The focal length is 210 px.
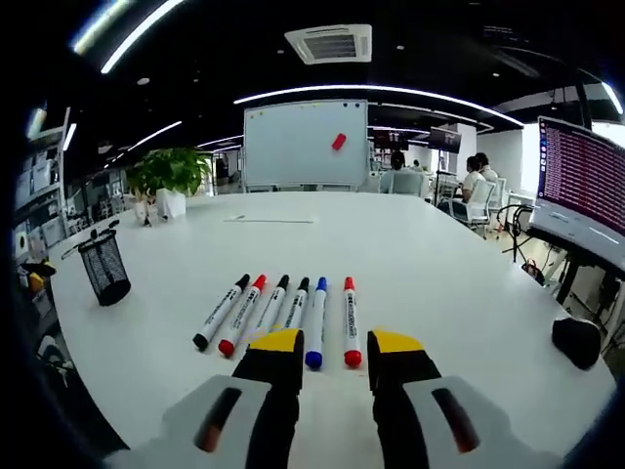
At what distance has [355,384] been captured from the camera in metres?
0.130

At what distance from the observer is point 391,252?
36.3 centimetres

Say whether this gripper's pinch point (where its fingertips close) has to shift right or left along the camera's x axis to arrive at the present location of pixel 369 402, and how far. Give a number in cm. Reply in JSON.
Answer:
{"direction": "right", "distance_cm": 2.0}

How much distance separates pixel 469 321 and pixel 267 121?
1.541m

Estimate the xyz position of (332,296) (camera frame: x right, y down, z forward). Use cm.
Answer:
(0.6, 7.1, 24.5)

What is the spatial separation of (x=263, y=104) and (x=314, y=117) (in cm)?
386.8

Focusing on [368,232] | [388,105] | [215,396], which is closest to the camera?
[215,396]

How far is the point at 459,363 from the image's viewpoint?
0.429 ft

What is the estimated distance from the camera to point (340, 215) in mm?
615

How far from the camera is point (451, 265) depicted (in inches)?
12.01

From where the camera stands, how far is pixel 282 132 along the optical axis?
1272 millimetres

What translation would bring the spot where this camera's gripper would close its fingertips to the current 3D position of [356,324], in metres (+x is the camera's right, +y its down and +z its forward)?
(0.017, 0.029, 0.060)

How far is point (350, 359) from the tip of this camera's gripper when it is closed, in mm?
47

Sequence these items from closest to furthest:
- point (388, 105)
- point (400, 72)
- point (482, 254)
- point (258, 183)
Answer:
1. point (482, 254)
2. point (258, 183)
3. point (400, 72)
4. point (388, 105)

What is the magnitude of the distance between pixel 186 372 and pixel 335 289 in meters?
0.201

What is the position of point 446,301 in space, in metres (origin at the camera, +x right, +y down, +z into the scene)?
(0.150, 0.079, 0.219)

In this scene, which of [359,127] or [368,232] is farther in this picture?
[359,127]

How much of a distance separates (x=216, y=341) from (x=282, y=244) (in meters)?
0.255

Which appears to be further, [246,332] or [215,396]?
[246,332]

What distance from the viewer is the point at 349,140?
4.036 feet

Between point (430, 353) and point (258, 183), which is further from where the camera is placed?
point (258, 183)

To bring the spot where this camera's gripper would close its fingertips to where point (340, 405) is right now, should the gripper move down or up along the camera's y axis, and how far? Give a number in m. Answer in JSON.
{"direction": "down", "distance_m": 0.066}

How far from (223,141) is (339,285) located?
6.149 m

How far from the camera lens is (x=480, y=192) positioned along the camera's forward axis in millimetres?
2176

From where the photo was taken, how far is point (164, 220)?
0.641m

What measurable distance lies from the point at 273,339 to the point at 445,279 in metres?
0.268

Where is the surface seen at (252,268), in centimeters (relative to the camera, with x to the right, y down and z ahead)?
(-12.0, 4.7, 31.1)
